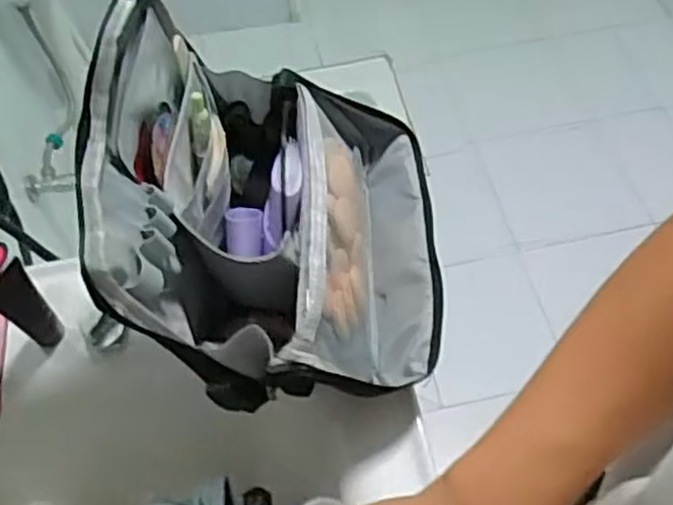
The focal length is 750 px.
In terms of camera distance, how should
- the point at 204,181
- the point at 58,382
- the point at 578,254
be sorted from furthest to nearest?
1. the point at 578,254
2. the point at 58,382
3. the point at 204,181

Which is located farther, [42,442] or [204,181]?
[42,442]

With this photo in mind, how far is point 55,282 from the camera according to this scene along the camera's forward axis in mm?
611

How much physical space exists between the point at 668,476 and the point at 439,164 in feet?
5.71

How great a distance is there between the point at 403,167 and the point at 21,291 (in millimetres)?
308

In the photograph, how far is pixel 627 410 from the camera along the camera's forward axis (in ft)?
1.07

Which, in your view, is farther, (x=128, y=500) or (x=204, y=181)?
(x=128, y=500)

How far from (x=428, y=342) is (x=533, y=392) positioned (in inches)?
7.63

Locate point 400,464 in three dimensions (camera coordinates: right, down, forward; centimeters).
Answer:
(4.3, 14.1, 50.7)

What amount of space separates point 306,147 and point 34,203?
3.584ft

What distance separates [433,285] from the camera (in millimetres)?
558

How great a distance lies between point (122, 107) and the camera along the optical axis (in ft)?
1.51

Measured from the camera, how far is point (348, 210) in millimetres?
548

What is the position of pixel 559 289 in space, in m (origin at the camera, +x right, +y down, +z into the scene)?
(0.533, 0.087, 1.795)

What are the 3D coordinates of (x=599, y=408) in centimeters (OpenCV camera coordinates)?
(11.4, 6.7, 32.8)

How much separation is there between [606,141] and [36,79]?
1.36 metres

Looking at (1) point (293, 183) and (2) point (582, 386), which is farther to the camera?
(1) point (293, 183)

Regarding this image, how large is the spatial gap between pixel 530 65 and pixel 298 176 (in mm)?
2078

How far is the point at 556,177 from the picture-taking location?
6.457 feet

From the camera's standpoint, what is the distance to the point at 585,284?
1.78 metres

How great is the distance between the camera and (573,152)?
192.8 cm

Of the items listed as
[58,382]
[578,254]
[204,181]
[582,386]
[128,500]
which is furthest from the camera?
[578,254]

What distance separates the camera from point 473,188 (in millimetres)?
1974
